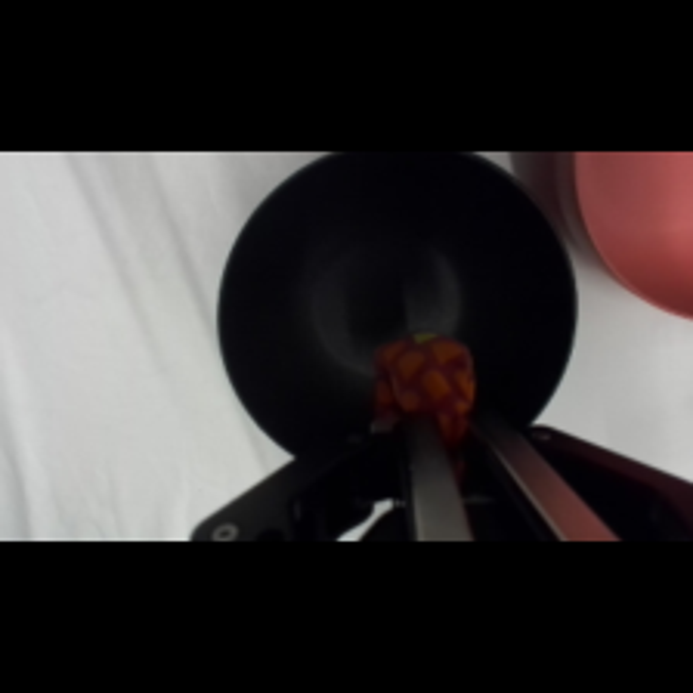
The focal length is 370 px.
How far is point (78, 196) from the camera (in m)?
0.230
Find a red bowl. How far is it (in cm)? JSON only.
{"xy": [638, 218], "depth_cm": 21.7}
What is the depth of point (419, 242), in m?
0.228
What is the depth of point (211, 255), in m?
0.237
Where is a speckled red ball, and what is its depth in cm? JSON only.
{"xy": [425, 382], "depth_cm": 12.3}
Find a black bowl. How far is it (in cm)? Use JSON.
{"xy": [332, 295], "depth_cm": 23.9}
